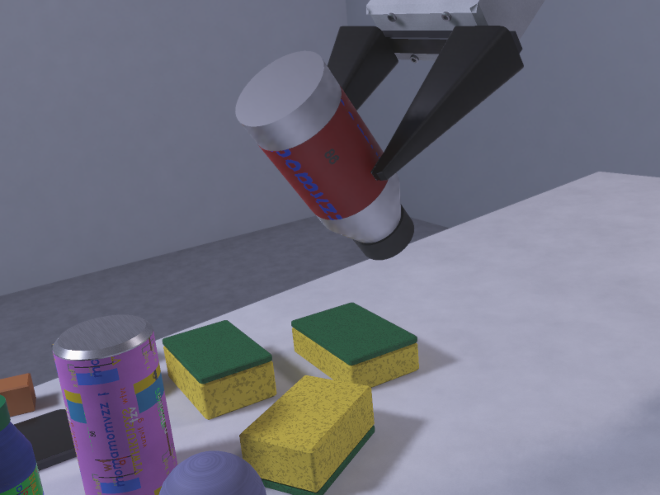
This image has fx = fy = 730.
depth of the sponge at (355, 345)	63.7cm
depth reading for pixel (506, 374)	63.0cm
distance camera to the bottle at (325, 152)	30.3cm
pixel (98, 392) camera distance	46.6cm
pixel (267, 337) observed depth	75.2cm
